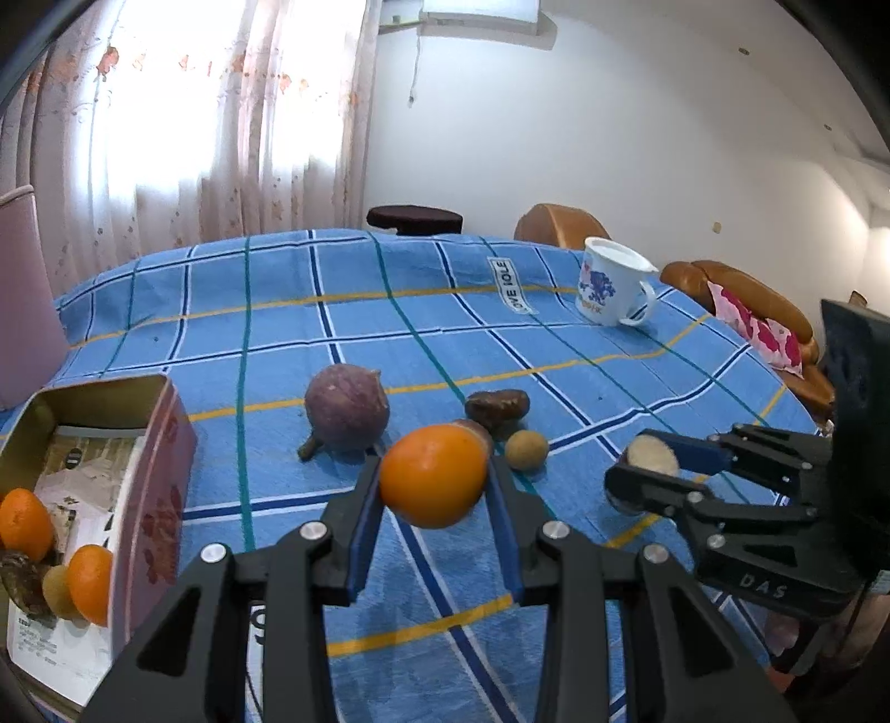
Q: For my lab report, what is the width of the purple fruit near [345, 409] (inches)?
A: I'd put it at 1.8 inches.
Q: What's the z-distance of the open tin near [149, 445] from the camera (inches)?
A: It's 4.6 inches away.
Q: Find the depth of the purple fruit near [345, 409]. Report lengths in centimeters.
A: 16.7 centimeters.
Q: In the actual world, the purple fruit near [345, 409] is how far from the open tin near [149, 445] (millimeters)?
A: Looks like 105 millimeters.
